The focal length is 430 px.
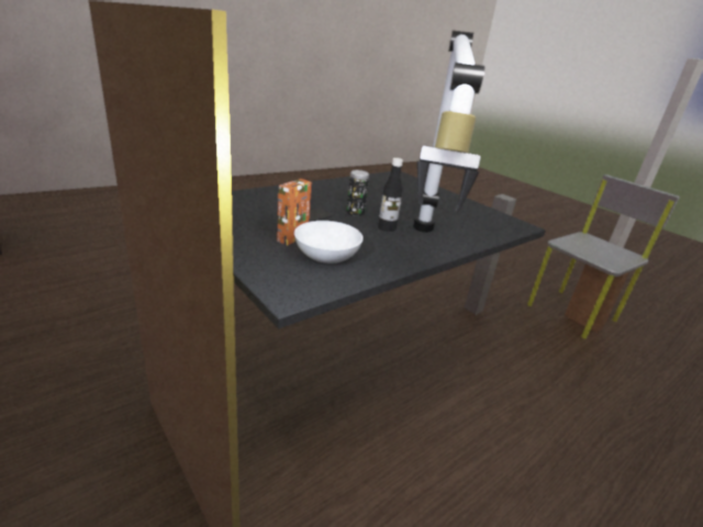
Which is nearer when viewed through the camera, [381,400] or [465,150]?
[465,150]

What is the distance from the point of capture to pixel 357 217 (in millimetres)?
1475

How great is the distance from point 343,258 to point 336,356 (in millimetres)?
1155

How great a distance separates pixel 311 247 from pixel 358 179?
0.430 m

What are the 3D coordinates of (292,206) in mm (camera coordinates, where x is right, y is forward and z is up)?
(-164, 1188, 157)

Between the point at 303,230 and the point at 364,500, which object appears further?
the point at 364,500

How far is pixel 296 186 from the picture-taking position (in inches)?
46.36

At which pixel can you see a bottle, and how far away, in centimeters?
(391, 199), 134.3 centimeters

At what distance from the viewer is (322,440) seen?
170.8 centimetres

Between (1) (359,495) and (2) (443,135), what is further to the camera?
(1) (359,495)

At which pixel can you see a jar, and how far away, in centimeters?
(357,192), 144.0 centimeters

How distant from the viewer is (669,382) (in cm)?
226.5

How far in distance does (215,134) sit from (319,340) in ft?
5.641

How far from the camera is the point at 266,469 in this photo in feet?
5.158

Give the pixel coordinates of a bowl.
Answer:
[327,239]

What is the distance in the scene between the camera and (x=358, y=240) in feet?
3.905

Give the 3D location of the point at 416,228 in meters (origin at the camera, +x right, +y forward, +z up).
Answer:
(0.218, 1.426, 0.116)

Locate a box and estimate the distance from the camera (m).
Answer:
(292,209), 1.191 m

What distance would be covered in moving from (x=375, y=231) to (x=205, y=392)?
27.41 inches

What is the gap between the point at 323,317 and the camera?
245.1cm

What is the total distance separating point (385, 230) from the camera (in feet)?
4.573
